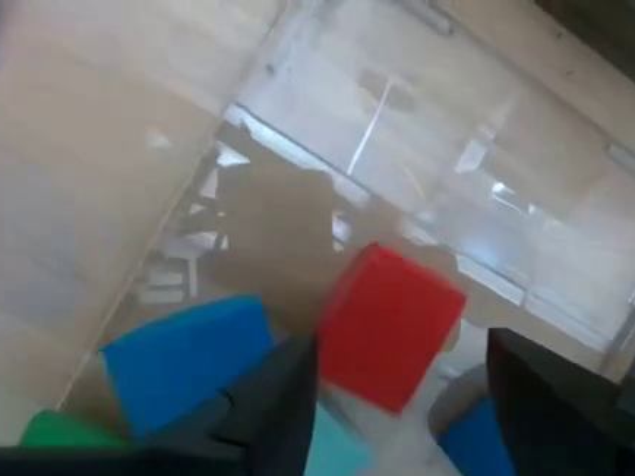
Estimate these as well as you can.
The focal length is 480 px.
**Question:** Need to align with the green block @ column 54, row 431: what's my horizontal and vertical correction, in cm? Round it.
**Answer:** left 9 centimetres, down 2 centimetres

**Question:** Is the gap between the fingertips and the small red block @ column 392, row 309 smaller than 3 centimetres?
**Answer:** yes

